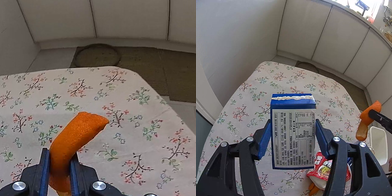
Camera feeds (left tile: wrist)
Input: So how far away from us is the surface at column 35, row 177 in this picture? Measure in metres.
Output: 0.078
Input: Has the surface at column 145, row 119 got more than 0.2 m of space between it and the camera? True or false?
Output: True.
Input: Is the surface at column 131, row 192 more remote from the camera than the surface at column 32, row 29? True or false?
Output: False.
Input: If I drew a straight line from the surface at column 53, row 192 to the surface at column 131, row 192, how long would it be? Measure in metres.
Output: 0.131
